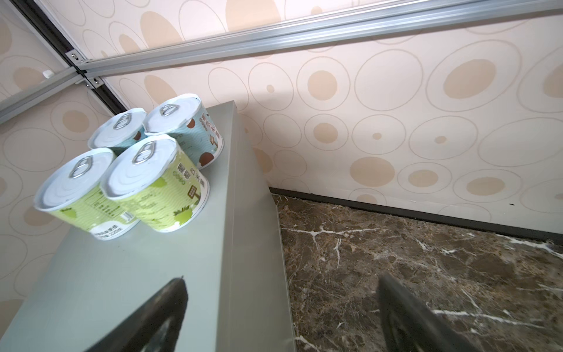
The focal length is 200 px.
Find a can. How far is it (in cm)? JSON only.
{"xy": [69, 196], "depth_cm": 18.4}
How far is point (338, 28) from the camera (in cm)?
28.5
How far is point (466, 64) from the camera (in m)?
0.289
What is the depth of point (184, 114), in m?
0.230
